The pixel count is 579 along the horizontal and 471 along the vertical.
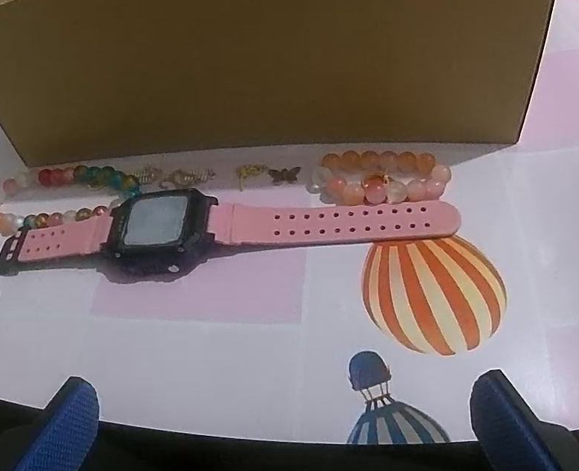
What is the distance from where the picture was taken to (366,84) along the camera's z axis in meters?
0.204

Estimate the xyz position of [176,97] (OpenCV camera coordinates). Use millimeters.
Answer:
(-56, -68, 216)

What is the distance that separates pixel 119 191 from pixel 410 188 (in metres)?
0.149

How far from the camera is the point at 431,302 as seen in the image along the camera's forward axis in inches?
6.89

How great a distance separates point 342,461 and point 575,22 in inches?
13.85

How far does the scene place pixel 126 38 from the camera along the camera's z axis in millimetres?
186

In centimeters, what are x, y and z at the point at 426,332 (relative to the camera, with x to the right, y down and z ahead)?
(5.2, 3.7, 16.8)

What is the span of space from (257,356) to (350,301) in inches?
1.67

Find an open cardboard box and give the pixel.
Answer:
(255,58)

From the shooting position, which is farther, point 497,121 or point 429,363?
point 497,121

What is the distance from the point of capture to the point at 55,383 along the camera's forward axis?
170 millimetres

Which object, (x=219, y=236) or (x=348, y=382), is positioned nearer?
(x=348, y=382)

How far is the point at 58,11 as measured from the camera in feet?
0.564

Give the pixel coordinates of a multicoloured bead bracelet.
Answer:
(53, 197)

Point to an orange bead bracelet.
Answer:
[381,178]

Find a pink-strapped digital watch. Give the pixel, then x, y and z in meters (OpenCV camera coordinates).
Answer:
(166, 227), at (-0.053, -0.004, 0.195)

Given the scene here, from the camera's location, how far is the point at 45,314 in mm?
192

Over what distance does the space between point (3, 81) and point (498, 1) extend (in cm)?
24.6

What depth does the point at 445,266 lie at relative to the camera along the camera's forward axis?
0.604ft

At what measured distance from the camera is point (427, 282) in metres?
0.181

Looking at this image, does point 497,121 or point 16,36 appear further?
point 497,121
